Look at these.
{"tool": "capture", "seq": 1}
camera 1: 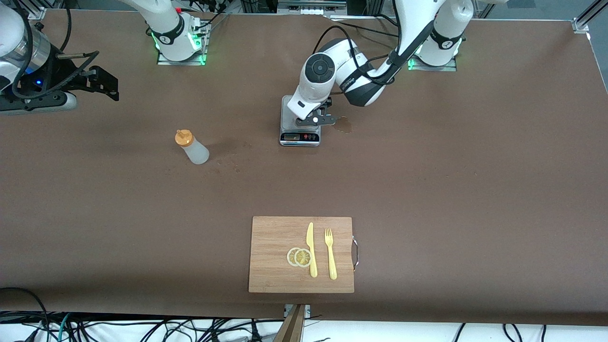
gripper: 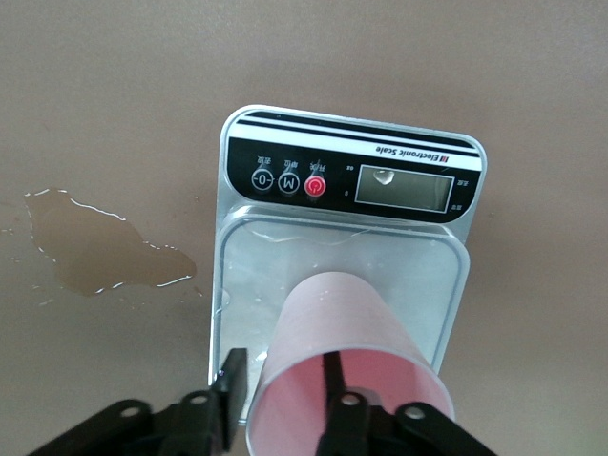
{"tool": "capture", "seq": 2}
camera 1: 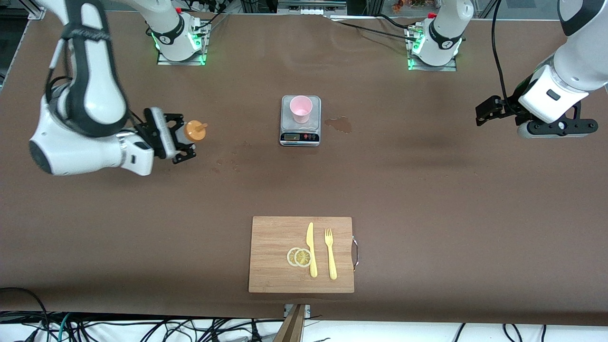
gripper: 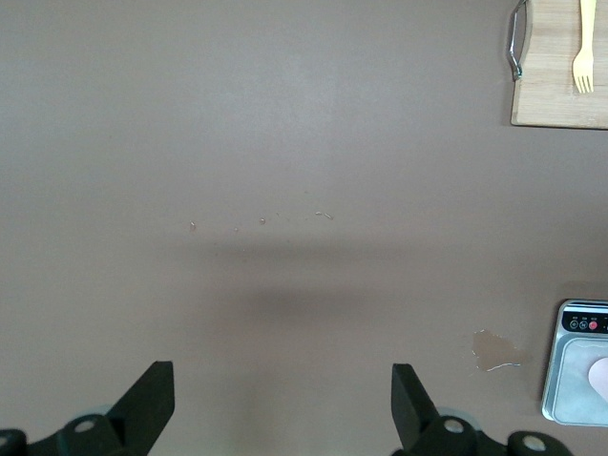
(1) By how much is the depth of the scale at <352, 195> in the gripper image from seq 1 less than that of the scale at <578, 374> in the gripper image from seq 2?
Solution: 0.343 m
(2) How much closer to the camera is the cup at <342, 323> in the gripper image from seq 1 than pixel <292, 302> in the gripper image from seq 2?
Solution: 0.418 m
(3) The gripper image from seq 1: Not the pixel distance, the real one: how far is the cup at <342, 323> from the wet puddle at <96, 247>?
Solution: 0.171 m
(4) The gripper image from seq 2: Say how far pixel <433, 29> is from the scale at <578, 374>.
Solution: 0.549 m
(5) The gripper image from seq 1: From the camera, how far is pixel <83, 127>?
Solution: 0.208 m
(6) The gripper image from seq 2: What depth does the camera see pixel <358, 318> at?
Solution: 0.570 m
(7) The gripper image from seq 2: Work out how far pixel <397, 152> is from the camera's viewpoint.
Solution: 0.527 m
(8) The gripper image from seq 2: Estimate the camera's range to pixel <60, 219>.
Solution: 0.547 m
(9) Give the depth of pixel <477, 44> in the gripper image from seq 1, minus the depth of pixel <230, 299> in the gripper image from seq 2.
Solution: -0.366 m
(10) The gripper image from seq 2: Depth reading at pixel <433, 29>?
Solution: 0.499 m
